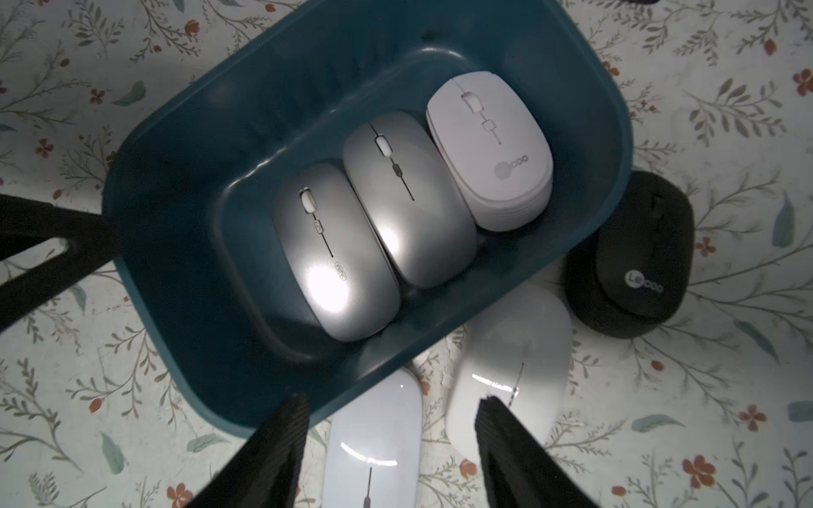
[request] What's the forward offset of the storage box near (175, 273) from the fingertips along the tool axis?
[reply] 7.8 centimetres
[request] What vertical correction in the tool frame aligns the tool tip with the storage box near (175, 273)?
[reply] up 0.3 centimetres
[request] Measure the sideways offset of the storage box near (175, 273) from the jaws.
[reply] left 12.9 centimetres
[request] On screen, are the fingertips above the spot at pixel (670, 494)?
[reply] yes
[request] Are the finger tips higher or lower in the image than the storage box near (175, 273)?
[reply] lower
